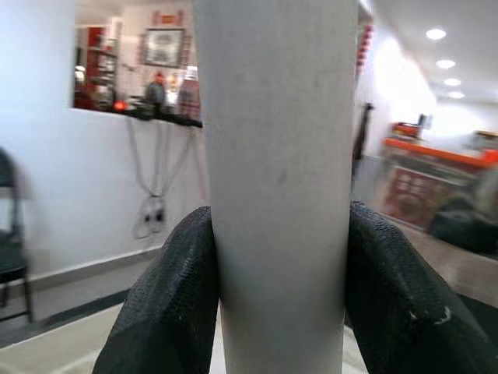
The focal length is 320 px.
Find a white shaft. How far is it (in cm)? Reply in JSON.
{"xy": [277, 58], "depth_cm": 6.2}
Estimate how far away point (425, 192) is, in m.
1.033
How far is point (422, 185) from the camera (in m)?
1.036
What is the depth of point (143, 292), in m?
0.061
